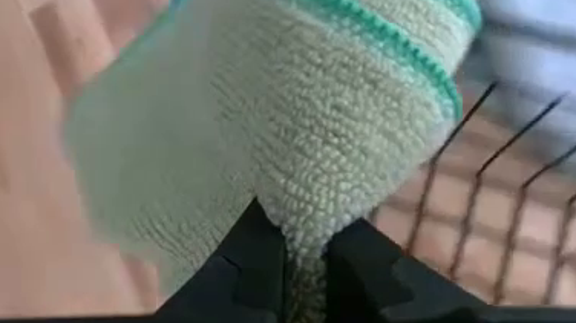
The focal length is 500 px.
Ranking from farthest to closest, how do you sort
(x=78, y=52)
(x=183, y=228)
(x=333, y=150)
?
(x=78, y=52) > (x=183, y=228) > (x=333, y=150)

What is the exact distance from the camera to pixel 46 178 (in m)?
0.305

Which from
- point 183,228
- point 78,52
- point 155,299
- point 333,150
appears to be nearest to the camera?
point 333,150

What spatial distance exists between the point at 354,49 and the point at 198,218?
53 millimetres

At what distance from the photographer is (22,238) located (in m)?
0.297

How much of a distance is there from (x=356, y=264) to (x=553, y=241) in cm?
26.0

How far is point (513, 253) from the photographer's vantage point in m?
0.292

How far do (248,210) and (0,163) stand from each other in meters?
0.278

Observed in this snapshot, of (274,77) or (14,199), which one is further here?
(14,199)

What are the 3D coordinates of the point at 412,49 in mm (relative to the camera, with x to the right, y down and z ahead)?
(22, -20, 90)

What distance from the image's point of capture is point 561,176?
11.82 inches

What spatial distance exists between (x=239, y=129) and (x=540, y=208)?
0.832 feet

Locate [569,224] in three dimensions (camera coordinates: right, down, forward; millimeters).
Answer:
(157, 35, 295)

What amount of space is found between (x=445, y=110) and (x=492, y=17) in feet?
0.763

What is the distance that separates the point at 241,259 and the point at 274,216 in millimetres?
16

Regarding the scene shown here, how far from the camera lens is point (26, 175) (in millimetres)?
305

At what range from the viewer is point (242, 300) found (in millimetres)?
62

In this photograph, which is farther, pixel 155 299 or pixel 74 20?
pixel 74 20

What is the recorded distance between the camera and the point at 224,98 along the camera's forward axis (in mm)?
100

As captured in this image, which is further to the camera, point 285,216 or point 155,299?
point 155,299

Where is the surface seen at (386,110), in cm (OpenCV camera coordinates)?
(1.7, -0.9, 8.9)

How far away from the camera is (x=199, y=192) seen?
0.114 metres

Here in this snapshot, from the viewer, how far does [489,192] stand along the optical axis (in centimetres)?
30.0
